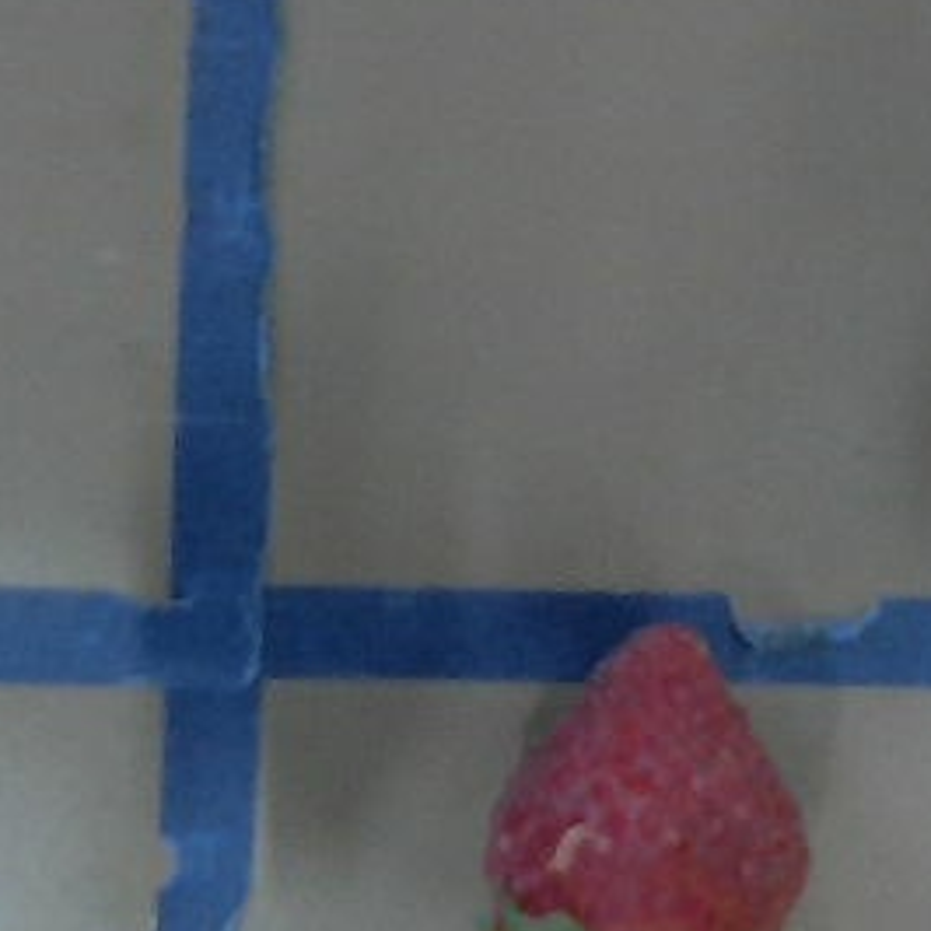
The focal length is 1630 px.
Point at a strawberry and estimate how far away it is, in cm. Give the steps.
Position in the image: (649, 845)
Opposite edges: (510, 788), (805, 847)
Size in pixels = sqrt((805 - 510)^2 + (847 - 788)^2) = 301 px
True size: about 2.8 cm
Distance from the camera = focal length * true size / size in pixels = 1630 * 2.8 / 301 = 15.2 cm
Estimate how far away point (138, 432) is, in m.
0.17
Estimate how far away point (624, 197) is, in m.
0.17
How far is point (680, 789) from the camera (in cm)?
14.9
